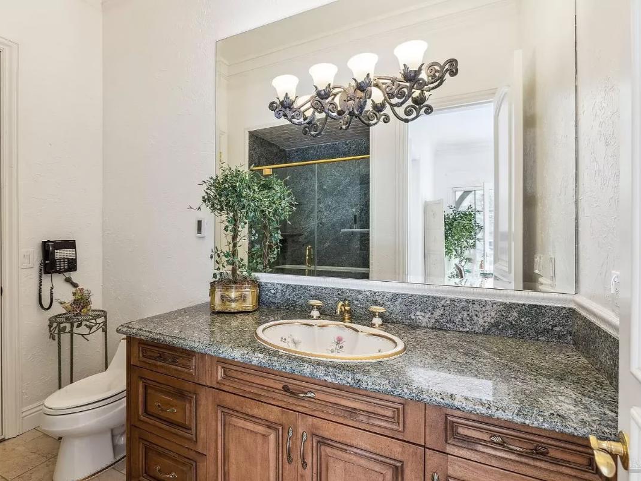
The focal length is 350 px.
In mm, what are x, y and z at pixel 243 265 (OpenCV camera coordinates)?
(-385, 123, 1744)

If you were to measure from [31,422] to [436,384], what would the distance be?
2.51 metres

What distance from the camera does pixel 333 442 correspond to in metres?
1.05

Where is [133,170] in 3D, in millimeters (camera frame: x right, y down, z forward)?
(-1254, -468, 2323)

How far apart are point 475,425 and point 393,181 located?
988mm

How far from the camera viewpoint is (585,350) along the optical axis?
3.66 ft

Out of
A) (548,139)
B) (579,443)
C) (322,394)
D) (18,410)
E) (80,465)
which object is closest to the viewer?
(579,443)

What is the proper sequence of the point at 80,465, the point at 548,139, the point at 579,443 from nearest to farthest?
1. the point at 579,443
2. the point at 548,139
3. the point at 80,465

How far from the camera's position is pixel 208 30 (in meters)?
2.03

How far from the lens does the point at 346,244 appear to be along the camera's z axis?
5.48ft

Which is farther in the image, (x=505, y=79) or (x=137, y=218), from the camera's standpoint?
(x=137, y=218)

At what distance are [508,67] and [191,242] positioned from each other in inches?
69.7

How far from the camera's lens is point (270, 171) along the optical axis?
185cm

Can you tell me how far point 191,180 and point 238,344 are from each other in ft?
4.01

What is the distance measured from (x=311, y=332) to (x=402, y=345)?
43 centimetres

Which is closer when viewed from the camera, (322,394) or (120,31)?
(322,394)

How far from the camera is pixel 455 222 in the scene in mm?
1430

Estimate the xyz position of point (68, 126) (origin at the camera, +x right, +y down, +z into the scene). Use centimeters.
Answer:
(-169, -76, 230)

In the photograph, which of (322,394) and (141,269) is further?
(141,269)

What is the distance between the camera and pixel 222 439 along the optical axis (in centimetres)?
124

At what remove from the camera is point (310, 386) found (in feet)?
3.53

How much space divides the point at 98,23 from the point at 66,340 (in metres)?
2.24

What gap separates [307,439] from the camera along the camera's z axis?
1.09 meters
